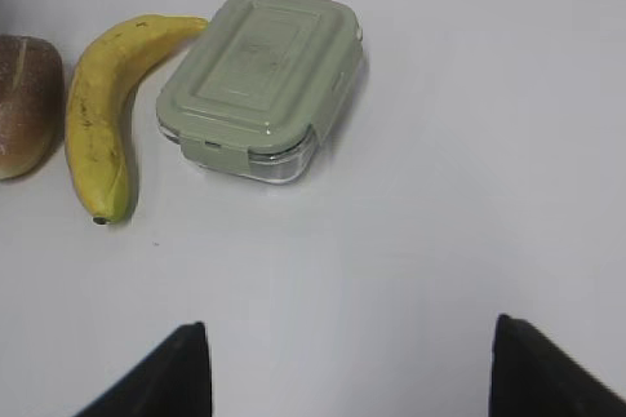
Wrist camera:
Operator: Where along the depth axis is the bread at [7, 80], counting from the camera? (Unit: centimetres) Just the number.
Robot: 41.6
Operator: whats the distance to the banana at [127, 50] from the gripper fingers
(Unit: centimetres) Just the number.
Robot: 41.4
